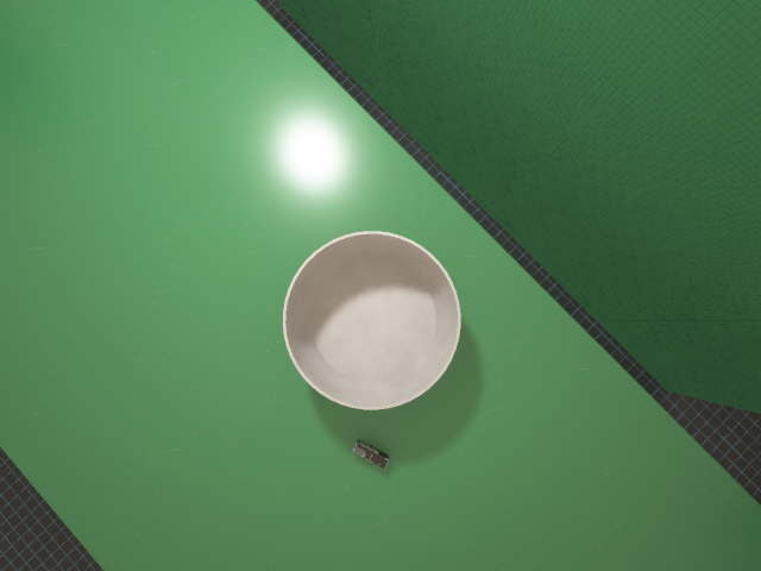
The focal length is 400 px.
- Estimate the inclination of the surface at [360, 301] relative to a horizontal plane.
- 0 deg
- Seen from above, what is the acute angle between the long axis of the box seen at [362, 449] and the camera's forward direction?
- 58 deg
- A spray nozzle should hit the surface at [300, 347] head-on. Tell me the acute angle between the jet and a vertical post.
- 82 deg
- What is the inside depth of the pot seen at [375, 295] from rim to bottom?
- 10 centimetres
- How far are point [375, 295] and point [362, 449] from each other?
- 24 centimetres
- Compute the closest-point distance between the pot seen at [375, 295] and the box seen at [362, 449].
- 8 centimetres
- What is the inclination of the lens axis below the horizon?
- 85 deg
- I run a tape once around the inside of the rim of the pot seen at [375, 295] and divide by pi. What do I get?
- 24 centimetres
